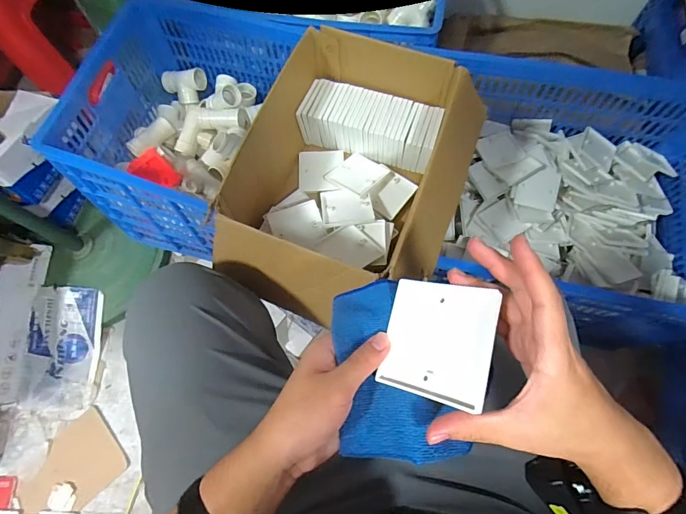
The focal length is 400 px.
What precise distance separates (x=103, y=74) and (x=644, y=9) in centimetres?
137.1

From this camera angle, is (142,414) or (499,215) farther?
(499,215)

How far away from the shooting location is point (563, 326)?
24.8cm

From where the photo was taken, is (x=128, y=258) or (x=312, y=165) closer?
(x=312, y=165)

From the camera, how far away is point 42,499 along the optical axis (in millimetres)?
950

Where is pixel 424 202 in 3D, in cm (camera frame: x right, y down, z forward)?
(10.9, -7.3, 52.9)

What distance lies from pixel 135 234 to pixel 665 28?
1.46m

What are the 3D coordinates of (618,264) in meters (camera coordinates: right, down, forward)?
(0.544, 0.015, 0.783)

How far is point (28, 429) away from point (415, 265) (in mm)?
1075

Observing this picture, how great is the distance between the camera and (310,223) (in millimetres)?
653

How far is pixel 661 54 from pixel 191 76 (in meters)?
1.22

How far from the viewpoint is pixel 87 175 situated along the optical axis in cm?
80.2

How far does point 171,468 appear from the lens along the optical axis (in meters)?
0.39

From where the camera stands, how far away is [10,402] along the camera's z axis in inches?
38.97

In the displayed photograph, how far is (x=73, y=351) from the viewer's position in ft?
3.41

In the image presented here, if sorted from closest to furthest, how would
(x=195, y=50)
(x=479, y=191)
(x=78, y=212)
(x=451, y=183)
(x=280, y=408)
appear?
(x=280, y=408) < (x=451, y=183) < (x=479, y=191) < (x=195, y=50) < (x=78, y=212)

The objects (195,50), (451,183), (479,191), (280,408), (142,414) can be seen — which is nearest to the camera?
(280,408)

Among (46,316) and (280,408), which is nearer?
(280,408)

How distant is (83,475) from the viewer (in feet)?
3.21

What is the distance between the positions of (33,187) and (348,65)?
2.606 ft

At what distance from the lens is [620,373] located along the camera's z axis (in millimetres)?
1067

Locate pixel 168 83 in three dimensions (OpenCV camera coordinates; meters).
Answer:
(-0.451, -0.448, 1.022)

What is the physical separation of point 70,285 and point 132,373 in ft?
2.57
